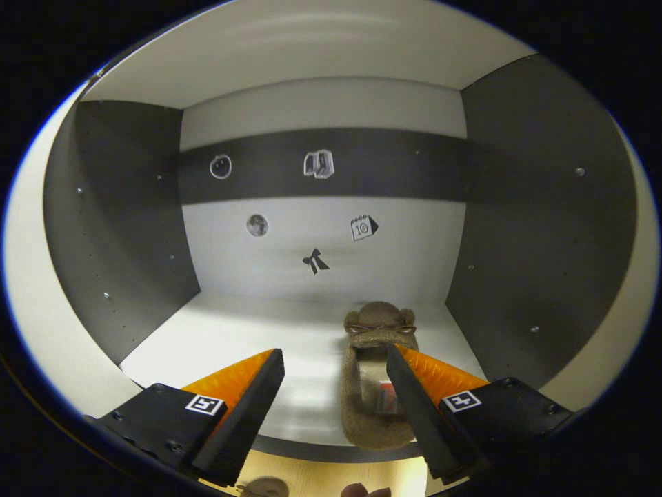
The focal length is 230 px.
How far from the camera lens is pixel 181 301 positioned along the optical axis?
1.117ft

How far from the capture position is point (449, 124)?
0.261 meters

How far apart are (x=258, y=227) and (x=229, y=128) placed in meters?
0.204

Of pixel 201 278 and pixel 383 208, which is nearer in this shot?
pixel 383 208

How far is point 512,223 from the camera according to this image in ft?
0.586

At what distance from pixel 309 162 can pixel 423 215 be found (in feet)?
0.640

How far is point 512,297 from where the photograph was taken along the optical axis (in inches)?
6.77

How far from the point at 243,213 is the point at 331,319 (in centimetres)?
24.2

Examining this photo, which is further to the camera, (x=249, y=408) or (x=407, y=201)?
(x=407, y=201)

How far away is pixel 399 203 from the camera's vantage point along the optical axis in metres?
0.315

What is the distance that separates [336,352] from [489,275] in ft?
0.754

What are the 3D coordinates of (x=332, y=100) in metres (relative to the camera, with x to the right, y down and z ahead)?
(0.003, -0.260, 0.270)

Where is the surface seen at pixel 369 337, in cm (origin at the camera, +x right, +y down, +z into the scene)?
(3.7, 9.4, 19.0)

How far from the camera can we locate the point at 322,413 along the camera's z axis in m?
0.168

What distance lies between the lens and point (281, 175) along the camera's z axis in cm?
31.6

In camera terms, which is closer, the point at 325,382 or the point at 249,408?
the point at 249,408

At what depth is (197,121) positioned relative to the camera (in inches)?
11.21

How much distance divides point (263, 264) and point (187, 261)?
16.4cm

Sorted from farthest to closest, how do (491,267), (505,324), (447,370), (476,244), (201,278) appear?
(201,278), (476,244), (491,267), (505,324), (447,370)

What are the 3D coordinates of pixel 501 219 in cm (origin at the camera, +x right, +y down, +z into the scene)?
(20.0, -4.1, 20.2)

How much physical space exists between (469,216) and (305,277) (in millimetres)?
290

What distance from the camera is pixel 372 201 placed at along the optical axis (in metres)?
0.318

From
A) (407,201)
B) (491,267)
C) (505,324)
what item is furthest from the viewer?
(407,201)
